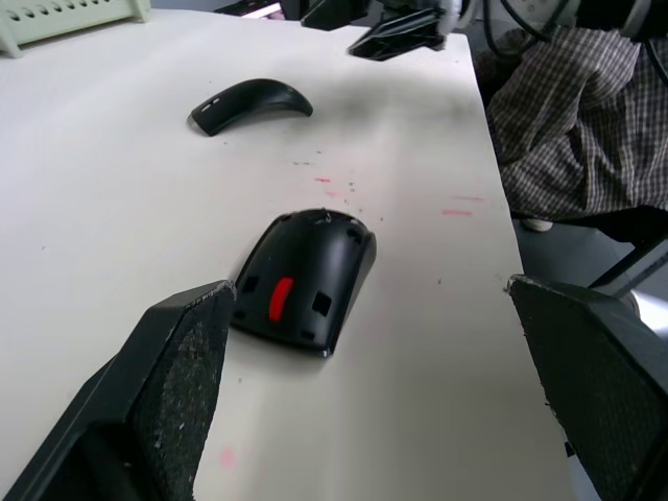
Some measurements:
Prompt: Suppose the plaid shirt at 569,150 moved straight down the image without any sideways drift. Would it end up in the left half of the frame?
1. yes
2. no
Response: 2

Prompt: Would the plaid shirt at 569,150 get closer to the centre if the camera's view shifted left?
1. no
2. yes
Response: 1

